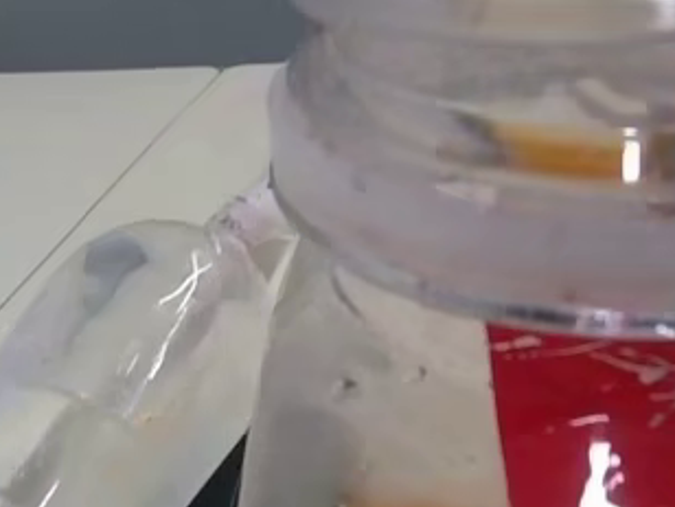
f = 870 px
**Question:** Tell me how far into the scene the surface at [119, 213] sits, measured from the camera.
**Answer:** around 41.8 centimeters

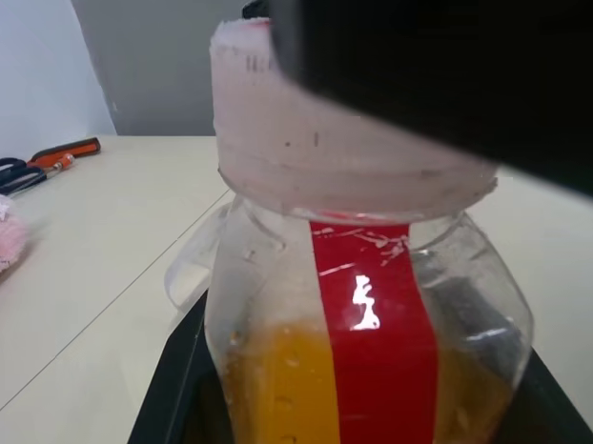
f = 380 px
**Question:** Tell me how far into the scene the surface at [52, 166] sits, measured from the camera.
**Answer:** around 53.6 centimeters

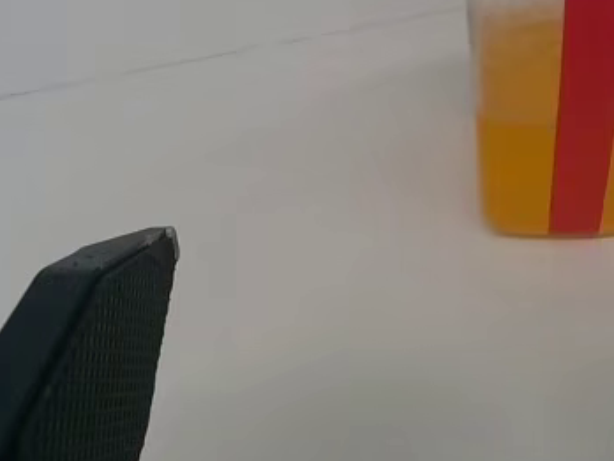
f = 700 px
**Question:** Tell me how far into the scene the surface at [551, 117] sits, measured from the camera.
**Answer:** around 14.6 centimeters

